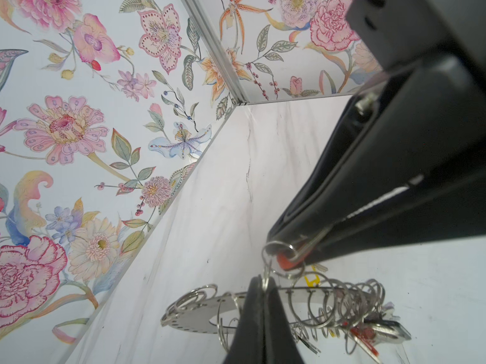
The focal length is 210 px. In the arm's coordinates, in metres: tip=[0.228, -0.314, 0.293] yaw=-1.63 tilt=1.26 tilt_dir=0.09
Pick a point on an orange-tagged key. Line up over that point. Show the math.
Orange-tagged key: pixel (285, 262)
Spot straight below the gripper: (346, 354)
Offset right in the image ≈ 0.017 m (measured in the arm's xy plane; from this camera angle, the point appears left of the landing spot)
Offset up in the image ≈ 0.004 m
Image right, in the arm's axes = (cos(yaw), sin(yaw)) = (cos(-1.63), sin(-1.63)) = (-0.059, -0.998)
Image up, in the arm's axes = (-sin(yaw), cos(yaw)) = (0.998, -0.059)
Move = offset right × image right + offset up × image up = 0.017 × (-0.059, -0.998) + 0.004 × (0.998, -0.059) = (0.003, -0.017) m
Target = tip + move = (0.228, -0.314) + (0.003, -0.017) = (0.231, -0.331) m
Distance to move = √(0.003² + (-0.017)²) = 0.017 m
Already lined up (within 0.02 m)? 0.017 < 0.02, so yes
